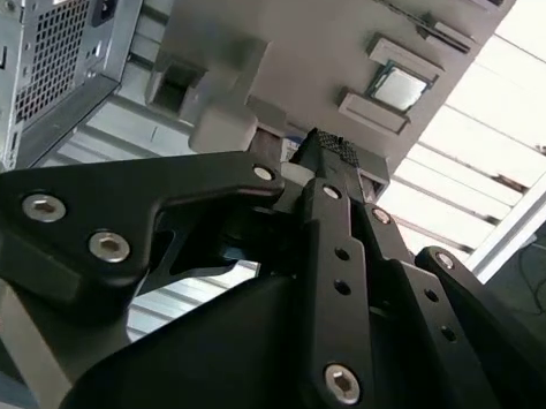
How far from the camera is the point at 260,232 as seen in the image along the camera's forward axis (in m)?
0.115

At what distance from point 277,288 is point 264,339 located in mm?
14

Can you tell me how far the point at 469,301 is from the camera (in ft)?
0.355

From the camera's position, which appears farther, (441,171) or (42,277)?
(441,171)

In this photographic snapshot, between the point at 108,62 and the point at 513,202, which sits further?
the point at 513,202

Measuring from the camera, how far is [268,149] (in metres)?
0.326

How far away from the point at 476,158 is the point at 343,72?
0.144 meters

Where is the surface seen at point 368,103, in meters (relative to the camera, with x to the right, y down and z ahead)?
(0.074, -0.079, 0.349)

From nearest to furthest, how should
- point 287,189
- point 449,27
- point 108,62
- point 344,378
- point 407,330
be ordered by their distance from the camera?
point 344,378, point 407,330, point 287,189, point 449,27, point 108,62

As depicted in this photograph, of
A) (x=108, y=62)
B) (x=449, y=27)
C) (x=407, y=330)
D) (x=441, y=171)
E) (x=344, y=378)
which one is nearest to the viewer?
(x=344, y=378)

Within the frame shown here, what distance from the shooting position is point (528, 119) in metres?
0.362

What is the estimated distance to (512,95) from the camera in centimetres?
35.1

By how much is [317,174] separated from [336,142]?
29mm

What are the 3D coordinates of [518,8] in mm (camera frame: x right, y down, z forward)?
(179, -143, 315)

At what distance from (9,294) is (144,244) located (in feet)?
0.072

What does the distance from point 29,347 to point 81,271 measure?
0.016m

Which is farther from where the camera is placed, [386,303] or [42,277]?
[386,303]

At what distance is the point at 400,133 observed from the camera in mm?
357

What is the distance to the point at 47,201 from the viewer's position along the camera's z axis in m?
0.079

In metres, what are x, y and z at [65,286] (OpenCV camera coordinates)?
(-0.031, 0.012, 0.071)

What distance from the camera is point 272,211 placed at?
0.114 meters

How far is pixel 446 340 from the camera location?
0.278 feet

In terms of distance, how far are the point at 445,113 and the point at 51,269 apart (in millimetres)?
352
